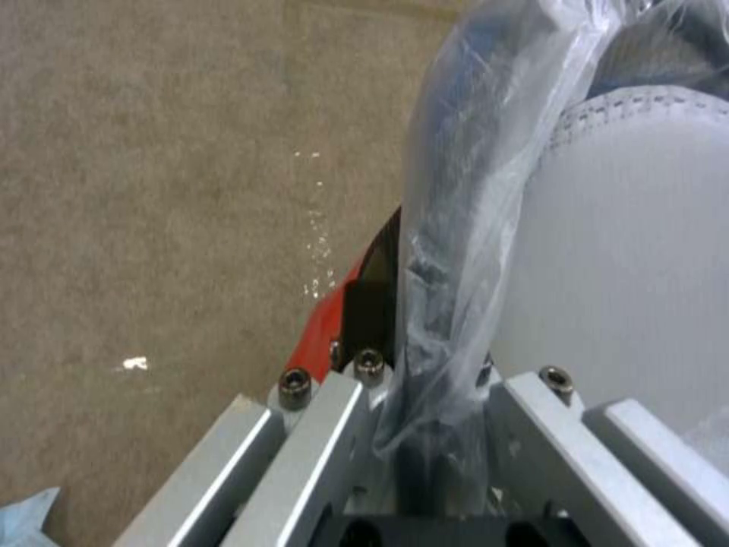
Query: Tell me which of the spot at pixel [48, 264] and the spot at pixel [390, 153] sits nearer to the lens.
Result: spot at pixel [48, 264]
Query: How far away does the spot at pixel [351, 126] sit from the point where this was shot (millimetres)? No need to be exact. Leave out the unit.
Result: 656
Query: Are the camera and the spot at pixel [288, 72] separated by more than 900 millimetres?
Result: no
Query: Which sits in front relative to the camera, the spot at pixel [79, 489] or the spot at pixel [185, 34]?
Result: spot at pixel [79, 489]
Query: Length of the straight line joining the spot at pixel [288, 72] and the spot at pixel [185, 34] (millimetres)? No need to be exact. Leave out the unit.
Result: 192
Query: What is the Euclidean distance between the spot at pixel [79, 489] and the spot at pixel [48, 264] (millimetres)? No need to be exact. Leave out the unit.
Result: 217
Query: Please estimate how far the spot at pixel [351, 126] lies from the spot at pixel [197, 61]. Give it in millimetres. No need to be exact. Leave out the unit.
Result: 283
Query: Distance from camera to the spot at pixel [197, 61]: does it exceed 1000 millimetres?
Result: no
